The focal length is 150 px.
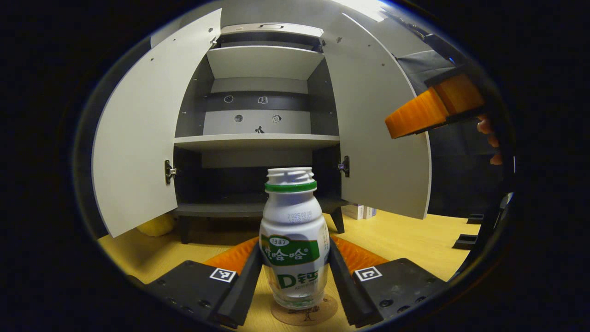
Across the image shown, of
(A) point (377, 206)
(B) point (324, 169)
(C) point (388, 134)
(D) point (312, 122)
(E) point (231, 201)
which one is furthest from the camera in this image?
(D) point (312, 122)

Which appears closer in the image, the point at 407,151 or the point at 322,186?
the point at 407,151

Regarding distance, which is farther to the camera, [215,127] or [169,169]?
[215,127]

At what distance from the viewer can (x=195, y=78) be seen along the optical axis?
0.345 m

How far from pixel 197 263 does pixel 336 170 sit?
43.2cm

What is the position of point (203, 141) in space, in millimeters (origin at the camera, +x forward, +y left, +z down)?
(319, 229, -77)

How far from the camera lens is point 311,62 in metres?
0.508

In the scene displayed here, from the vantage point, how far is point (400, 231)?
0.350m

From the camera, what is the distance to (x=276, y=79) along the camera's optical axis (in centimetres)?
63.8

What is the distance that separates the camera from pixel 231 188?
1.913ft

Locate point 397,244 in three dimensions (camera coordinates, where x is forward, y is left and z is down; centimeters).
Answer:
(28.4, -29.0, 24.3)

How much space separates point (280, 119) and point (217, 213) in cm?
51.8

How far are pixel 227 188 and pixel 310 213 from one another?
0.565m

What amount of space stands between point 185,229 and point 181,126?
351 mm

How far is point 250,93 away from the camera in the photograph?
607 mm

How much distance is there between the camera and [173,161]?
0.297 meters

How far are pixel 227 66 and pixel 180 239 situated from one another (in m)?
0.810

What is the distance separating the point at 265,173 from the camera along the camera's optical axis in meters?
0.616

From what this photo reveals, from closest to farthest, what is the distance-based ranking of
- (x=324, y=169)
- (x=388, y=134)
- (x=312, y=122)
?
(x=388, y=134)
(x=324, y=169)
(x=312, y=122)

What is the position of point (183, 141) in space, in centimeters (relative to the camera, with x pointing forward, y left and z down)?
(29.9, 28.6, -7.9)

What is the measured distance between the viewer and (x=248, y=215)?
357 mm

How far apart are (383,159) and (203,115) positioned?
2.251ft

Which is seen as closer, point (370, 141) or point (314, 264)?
point (314, 264)
